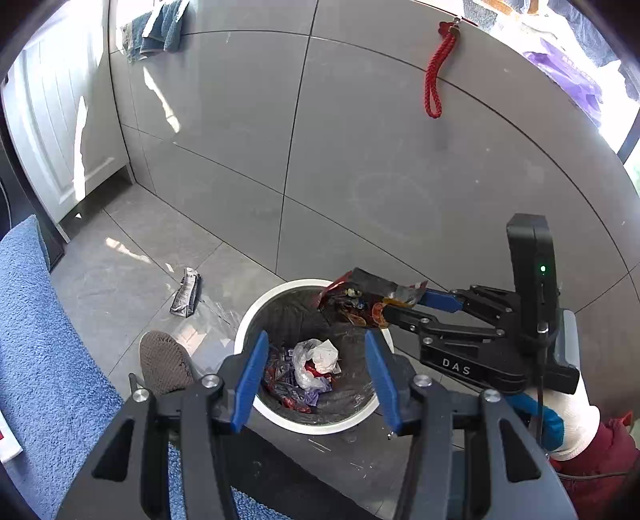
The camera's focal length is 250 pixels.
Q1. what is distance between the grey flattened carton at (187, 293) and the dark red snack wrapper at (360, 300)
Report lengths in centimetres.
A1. around 55.6 cm

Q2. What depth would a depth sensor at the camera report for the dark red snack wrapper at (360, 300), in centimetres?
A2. around 20.9 cm

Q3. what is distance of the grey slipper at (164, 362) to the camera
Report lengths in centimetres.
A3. around 44.5 cm

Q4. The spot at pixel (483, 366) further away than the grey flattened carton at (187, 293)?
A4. nope

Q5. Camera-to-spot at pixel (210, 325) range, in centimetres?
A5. around 59.6 cm

